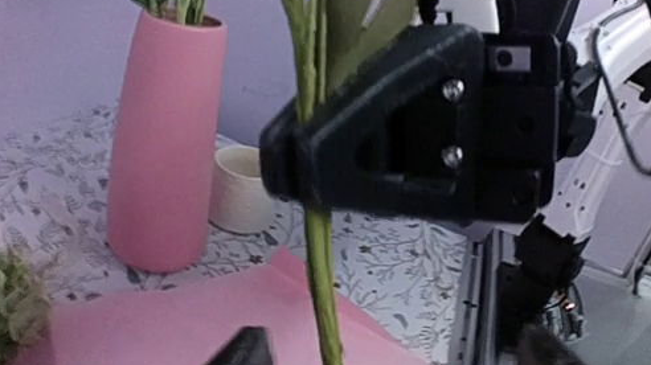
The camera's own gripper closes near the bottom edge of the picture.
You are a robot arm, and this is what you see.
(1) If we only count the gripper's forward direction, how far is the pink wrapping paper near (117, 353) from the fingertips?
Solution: About 5.2 inches along the axis.
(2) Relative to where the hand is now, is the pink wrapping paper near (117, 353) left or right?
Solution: I'm going with left.
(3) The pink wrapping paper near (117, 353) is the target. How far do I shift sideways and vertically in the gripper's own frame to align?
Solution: It's 9.8 inches to the left and 9.3 inches down in the gripper's frame.
